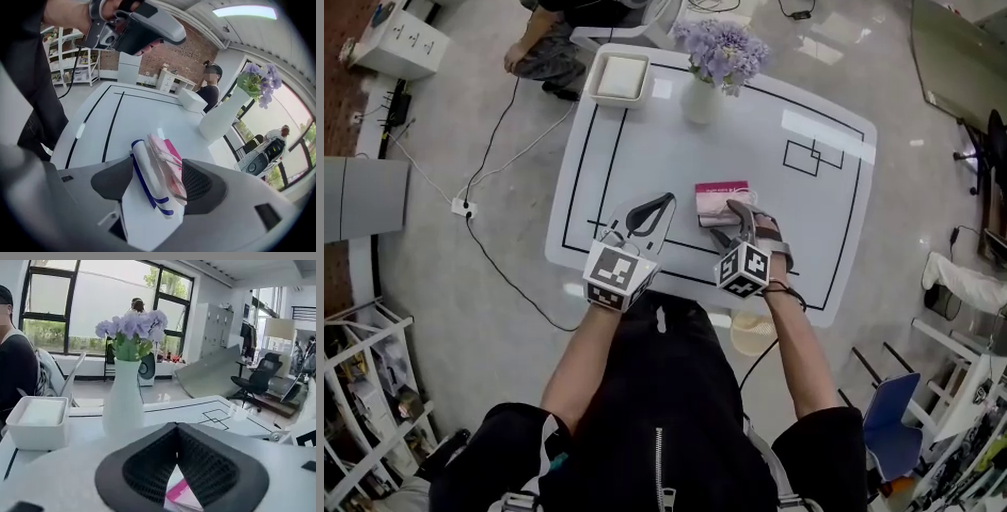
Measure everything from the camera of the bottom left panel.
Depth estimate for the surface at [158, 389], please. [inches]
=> 108.4 in
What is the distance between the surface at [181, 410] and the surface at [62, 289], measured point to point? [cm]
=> 292.4 cm
